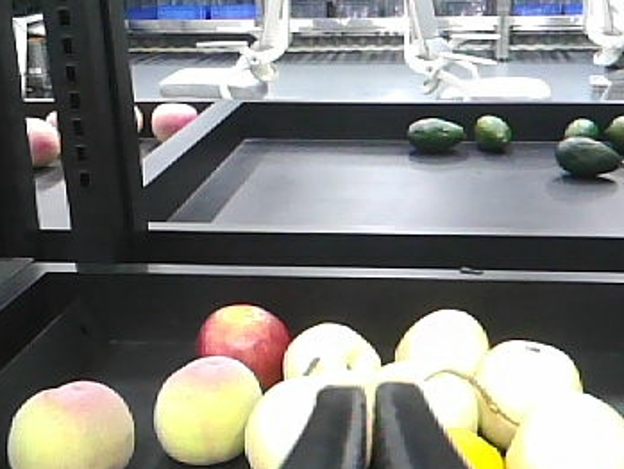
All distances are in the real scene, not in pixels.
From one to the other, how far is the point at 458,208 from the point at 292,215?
0.222 meters

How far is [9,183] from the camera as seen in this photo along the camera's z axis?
892mm

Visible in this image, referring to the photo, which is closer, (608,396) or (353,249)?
(608,396)

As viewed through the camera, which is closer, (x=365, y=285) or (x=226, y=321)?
(x=226, y=321)

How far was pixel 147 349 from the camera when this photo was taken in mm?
816

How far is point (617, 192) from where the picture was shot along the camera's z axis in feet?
4.014

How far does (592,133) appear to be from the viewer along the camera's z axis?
1403 millimetres

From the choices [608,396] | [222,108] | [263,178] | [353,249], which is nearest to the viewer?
[608,396]

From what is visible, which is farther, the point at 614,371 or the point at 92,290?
the point at 92,290

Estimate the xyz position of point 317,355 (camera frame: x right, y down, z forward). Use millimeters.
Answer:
(4, 89, 649)

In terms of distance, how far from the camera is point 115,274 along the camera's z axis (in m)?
0.816

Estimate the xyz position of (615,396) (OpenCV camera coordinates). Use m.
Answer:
(0.244, 0.131, 0.702)

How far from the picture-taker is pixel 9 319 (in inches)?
29.92

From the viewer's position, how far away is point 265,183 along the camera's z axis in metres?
1.301

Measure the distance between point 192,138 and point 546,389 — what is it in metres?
0.781

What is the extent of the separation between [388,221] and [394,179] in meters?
0.191

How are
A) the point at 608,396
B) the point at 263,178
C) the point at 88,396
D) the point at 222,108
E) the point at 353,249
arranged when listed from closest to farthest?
the point at 88,396 → the point at 608,396 → the point at 353,249 → the point at 263,178 → the point at 222,108

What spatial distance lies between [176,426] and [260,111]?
1.010m

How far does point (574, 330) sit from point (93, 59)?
1.598 ft

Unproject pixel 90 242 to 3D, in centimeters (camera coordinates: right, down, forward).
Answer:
(-20.8, 0.8, 84.8)

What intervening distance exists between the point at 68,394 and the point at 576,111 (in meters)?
1.128

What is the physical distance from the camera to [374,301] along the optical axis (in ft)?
2.580

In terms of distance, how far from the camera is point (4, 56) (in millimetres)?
864
